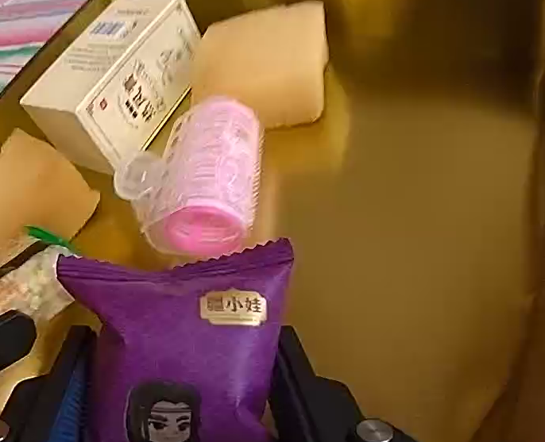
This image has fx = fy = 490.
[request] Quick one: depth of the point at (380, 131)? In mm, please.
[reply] The depth is 227 mm.
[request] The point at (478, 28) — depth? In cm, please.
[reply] It's about 22.4 cm away.
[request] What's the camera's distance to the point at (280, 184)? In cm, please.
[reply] The depth is 22.4 cm.
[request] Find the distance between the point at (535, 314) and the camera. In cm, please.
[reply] It's about 16.1 cm away.
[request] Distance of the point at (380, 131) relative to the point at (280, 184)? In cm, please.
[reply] About 5.5 cm.
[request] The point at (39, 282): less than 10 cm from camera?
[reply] no
